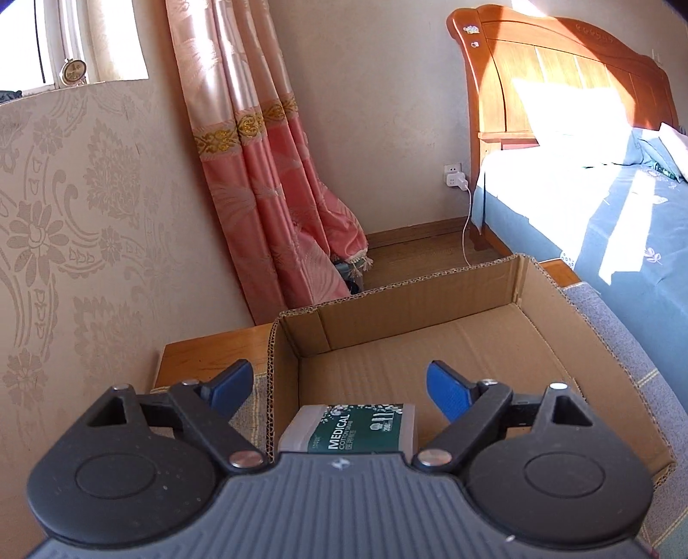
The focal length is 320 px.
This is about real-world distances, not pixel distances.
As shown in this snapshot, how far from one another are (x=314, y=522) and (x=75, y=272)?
13.22 inches

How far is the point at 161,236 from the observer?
45.3 centimetres

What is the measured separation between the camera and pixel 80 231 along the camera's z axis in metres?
0.25

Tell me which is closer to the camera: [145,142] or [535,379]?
[535,379]

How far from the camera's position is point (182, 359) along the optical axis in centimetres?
35.5

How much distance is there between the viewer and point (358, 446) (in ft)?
0.58

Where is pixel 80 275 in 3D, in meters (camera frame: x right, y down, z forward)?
(-0.267, -0.014, 0.250)

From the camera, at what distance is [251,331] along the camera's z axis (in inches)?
14.70

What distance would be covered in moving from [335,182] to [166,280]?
946mm

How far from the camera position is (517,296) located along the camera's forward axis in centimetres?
30.7

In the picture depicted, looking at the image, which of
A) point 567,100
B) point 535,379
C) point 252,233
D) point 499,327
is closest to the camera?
point 535,379

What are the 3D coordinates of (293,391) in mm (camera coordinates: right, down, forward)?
(-40, 88, 261)

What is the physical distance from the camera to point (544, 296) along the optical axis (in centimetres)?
25.9

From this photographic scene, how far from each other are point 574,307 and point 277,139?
776 mm

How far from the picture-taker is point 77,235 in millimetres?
249

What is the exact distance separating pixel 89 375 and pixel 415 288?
32.9 centimetres

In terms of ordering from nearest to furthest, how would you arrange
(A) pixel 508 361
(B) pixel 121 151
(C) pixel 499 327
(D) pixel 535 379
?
(D) pixel 535 379 < (A) pixel 508 361 < (C) pixel 499 327 < (B) pixel 121 151

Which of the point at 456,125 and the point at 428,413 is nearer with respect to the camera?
the point at 428,413

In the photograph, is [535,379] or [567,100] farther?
[567,100]

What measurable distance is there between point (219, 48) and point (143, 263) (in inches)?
18.14

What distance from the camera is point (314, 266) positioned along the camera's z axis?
38.41 inches

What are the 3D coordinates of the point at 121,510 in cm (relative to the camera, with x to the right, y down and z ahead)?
(-3.9, 4.0, 3.7)

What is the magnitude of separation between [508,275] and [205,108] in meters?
0.63
